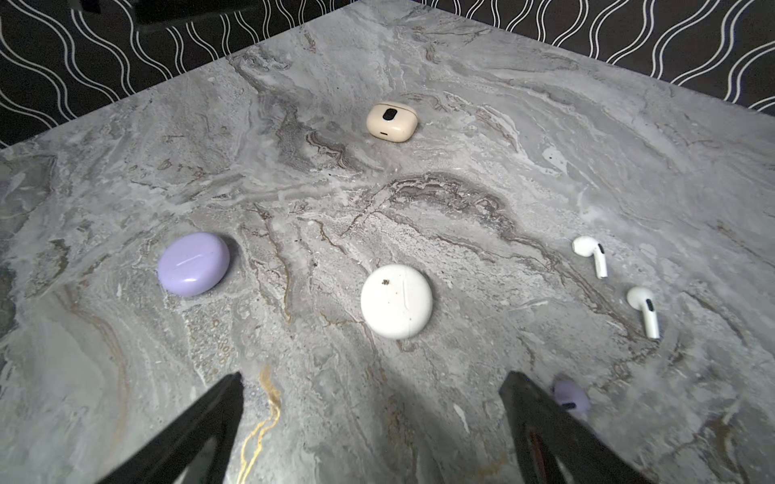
Question: What is the Euclidean distance from the gripper fingertips to the lilac bud located at x=570, y=395 in centimeters?
Answer: 13.3 cm

